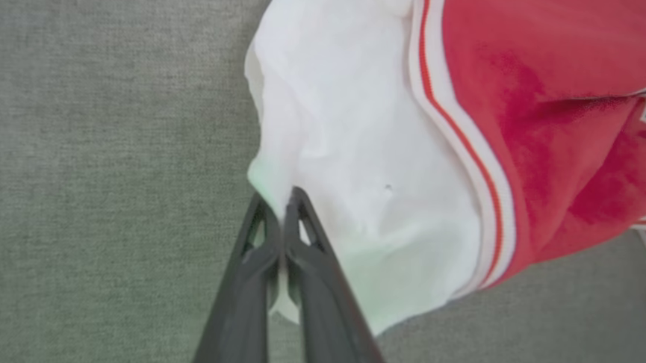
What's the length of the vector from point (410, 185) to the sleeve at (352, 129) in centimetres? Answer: 2.8
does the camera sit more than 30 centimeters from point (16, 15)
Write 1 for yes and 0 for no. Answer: 0
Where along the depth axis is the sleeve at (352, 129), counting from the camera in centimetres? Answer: 12.8
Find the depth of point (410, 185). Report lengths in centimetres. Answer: 13.0
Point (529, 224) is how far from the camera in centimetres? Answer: 14.0
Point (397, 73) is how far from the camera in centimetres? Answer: 13.5
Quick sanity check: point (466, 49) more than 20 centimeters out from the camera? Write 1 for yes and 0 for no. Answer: 0
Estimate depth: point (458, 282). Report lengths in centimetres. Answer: 12.8
